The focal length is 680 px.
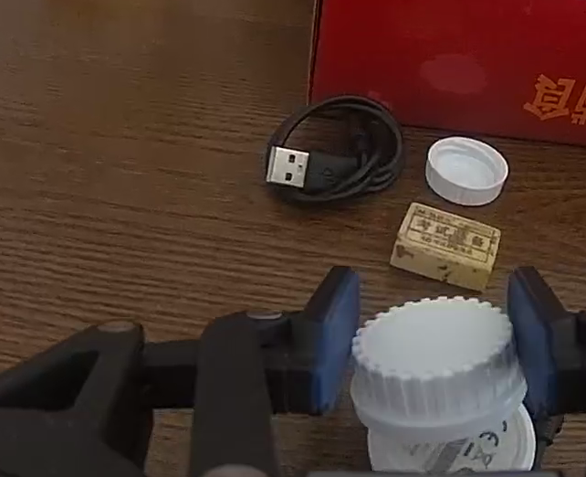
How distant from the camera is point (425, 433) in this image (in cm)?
12.5

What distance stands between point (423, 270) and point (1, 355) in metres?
0.131

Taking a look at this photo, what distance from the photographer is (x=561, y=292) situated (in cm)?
21.2

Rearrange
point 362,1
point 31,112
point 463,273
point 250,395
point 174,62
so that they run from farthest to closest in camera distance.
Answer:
1. point 174,62
2. point 31,112
3. point 362,1
4. point 463,273
5. point 250,395

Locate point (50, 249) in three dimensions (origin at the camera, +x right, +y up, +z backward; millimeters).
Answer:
(-79, -6, -213)

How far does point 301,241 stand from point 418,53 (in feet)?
0.279

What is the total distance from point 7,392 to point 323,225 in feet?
0.507

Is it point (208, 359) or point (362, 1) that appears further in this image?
point (362, 1)

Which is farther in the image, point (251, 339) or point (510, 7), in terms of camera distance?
point (510, 7)

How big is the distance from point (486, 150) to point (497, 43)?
0.041 meters

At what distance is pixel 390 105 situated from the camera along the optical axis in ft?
0.868

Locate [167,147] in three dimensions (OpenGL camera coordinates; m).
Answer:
(-0.048, 0.033, -0.254)

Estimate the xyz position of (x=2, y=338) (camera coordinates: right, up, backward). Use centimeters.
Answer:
(-8.5, -3.1, -18.6)

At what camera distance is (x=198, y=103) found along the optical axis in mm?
277

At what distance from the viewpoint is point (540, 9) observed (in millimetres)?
225

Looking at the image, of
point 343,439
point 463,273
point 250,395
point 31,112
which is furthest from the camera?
point 31,112

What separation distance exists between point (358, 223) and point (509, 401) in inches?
4.47

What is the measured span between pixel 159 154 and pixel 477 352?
0.516 ft

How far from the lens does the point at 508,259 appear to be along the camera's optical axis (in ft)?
0.729

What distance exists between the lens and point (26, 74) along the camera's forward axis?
11.12 inches

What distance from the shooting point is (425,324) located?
0.139 metres

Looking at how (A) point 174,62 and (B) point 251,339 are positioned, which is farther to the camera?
(A) point 174,62

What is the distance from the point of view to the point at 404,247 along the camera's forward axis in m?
0.209
